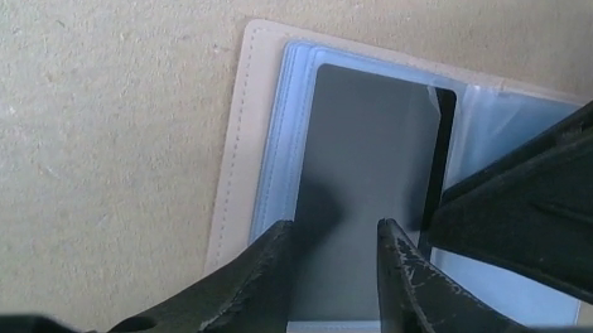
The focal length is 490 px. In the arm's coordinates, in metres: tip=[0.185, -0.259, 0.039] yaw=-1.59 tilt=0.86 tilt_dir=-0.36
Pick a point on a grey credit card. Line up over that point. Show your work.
Grey credit card: pixel (362, 169)
Where the gripper would land: (312, 216)
Error right in the picture ≈ 0.019 m
Error up in the picture ≈ 0.016 m
Picture right, in the arm's axes = (cos(yaw), sin(yaw)) = (cos(-1.59), sin(-1.59)) = (-0.019, -1.000)
Picture up, in the arm's axes = (-sin(yaw), cos(yaw)) = (1.000, -0.019)
Move = error right * picture right + error up * picture up = 0.019 * (-0.019, -1.000) + 0.016 * (1.000, -0.019) = (0.016, -0.019) m
Target = tip + move = (0.185, -0.259) + (0.016, -0.019) = (0.201, -0.278) m
Length of the move = sqrt(0.016^2 + (-0.019)^2) = 0.025 m
Lined up before the move (within 0.02 m)? 0.025 >= 0.02, so no
